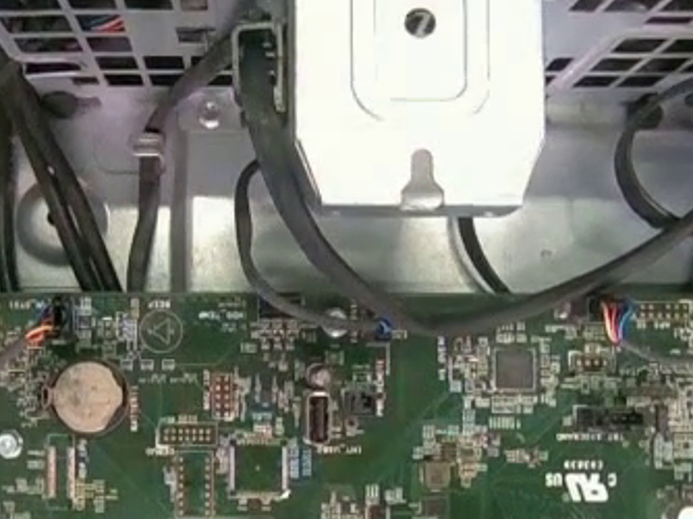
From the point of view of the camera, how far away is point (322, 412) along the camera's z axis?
22.2cm

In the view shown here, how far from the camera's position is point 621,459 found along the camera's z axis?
244 millimetres

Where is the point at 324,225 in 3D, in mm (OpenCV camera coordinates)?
(-7, -10, 255)

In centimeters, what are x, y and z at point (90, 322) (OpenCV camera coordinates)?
(-7.4, 1.8, 23.1)

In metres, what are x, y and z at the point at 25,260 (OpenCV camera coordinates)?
(-0.099, 0.000, 0.247)

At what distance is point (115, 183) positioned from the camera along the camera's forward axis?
0.832ft

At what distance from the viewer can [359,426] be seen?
9.31 inches

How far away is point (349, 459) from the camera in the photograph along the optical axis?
0.235 metres

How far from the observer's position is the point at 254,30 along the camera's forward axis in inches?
7.29

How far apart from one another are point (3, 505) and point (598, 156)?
0.208 m

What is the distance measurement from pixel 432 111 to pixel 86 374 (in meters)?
0.122

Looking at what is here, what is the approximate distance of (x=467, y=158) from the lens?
0.541 feet

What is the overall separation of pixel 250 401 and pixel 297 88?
0.341 ft

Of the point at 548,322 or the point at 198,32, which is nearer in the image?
the point at 198,32

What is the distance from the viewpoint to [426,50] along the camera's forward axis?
6.56 inches

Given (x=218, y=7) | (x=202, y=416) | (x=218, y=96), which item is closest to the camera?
(x=218, y=7)

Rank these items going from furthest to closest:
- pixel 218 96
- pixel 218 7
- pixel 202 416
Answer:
1. pixel 218 96
2. pixel 202 416
3. pixel 218 7

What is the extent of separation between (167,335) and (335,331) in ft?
0.159

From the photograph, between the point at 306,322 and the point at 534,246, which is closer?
the point at 306,322

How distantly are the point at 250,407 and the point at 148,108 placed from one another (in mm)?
99

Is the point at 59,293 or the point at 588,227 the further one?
the point at 588,227

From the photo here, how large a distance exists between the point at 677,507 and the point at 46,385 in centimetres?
18.3

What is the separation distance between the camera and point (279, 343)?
0.778 feet
